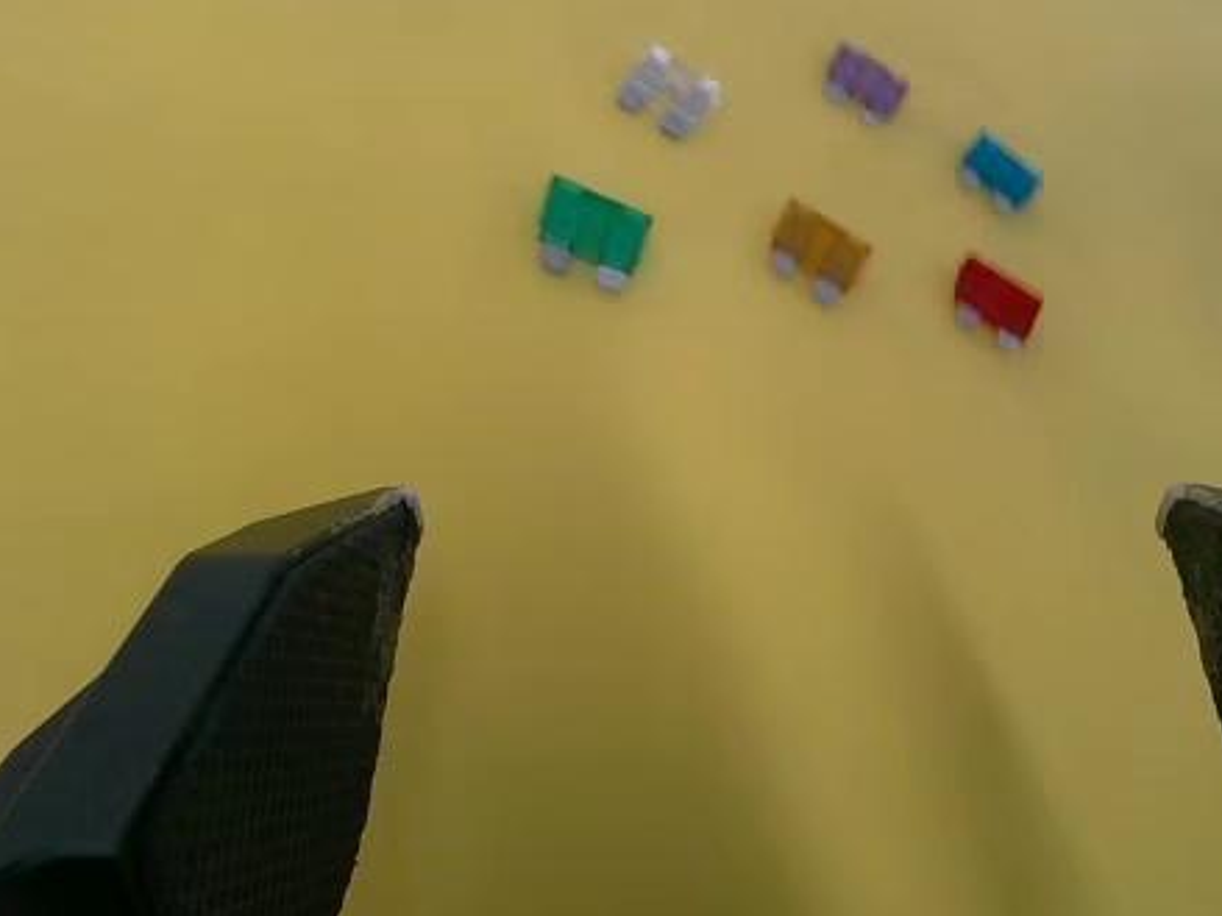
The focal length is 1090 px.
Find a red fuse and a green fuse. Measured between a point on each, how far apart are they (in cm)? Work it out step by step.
Red fuse: at (997, 302), depth ≈ 21.8 cm
Green fuse: at (594, 232), depth ≈ 18.5 cm
Gap in the image plane ≈ 7.9 cm
Depth gap = 21.8 - 18.5 = 3.3 cm
Total distance = √(gap in the image plane² + depth gap²) = √(7.9² + 3.3²) = 8.6 cm
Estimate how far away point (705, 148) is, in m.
0.224
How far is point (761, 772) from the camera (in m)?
0.141
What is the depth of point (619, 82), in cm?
22.7
